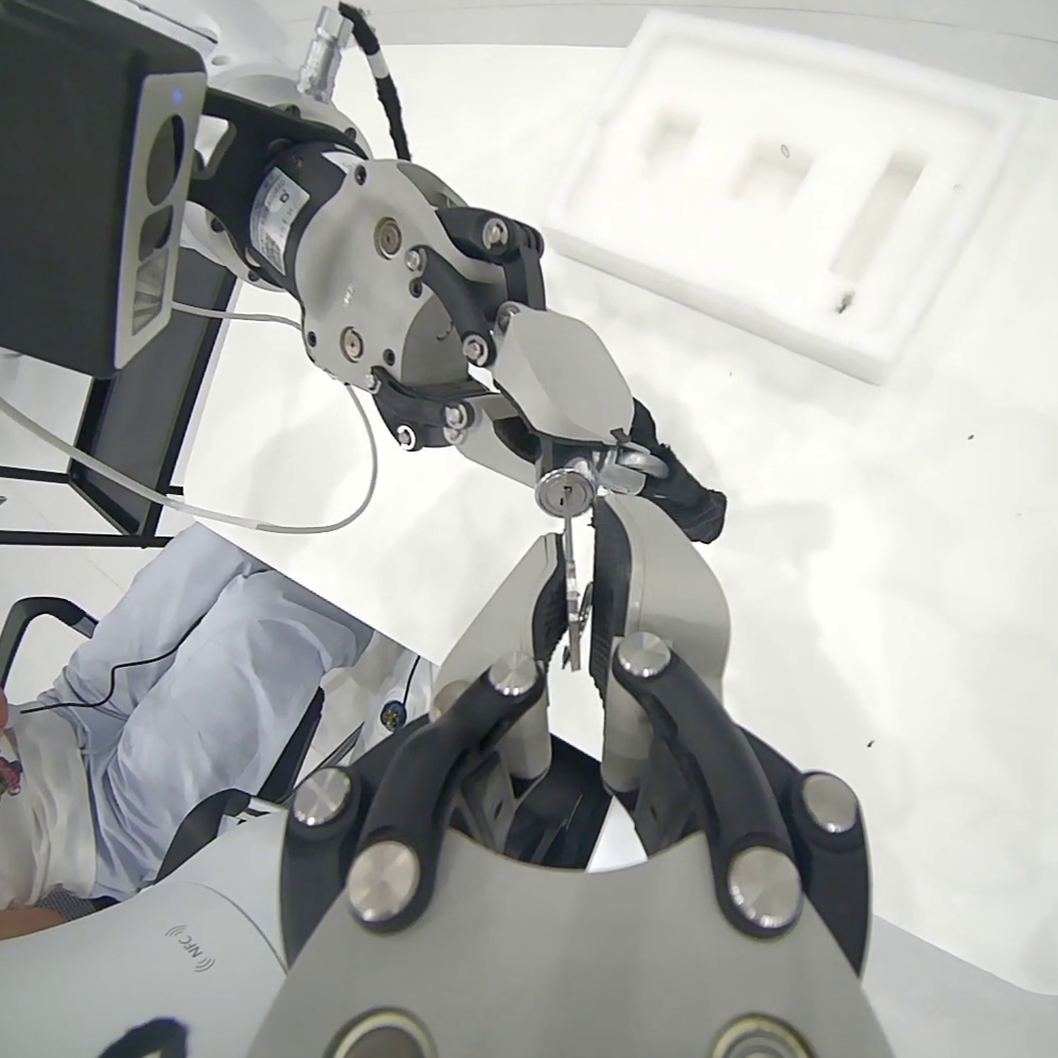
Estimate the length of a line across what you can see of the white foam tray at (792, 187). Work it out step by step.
Physical size ≈ 22.2 cm
Edge pixels: (722, 319), (837, 43)
Size in pixels = √((837 - 722)² + (319 - 43)²) = 299 px
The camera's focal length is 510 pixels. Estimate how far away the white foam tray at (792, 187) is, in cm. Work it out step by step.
Depth = focal length · physical size / size in pixels = 510 · 22.2 / 299 = 37.9 cm
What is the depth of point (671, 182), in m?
0.40
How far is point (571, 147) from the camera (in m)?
0.46
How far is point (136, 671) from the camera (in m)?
0.71
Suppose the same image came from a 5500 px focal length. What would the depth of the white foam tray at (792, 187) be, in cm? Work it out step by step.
Depth = focal length · physical size / size in pixels = 5500 · 22.2 / 299 = 408.4 cm
